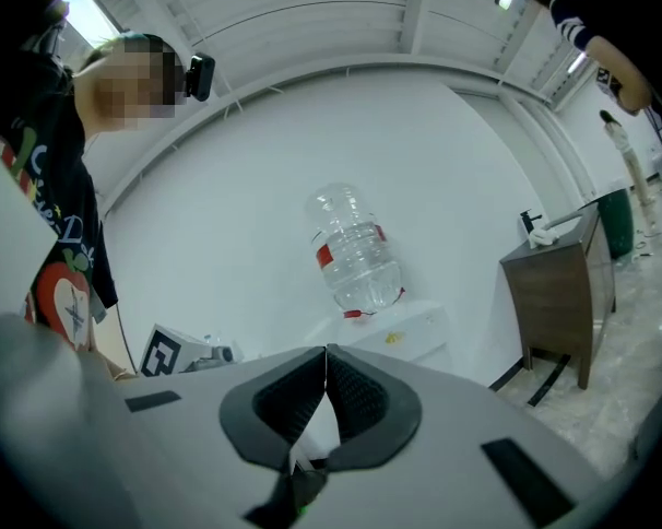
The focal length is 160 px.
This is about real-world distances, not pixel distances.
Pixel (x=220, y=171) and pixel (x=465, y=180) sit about 62.8 inches from each other.
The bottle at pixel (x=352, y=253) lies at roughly 18.3 inches from the camera.
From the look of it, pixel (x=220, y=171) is 36.0 inches from the camera.
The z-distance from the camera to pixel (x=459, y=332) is 26.3 inches.
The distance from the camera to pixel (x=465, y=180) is 30.5 inches.
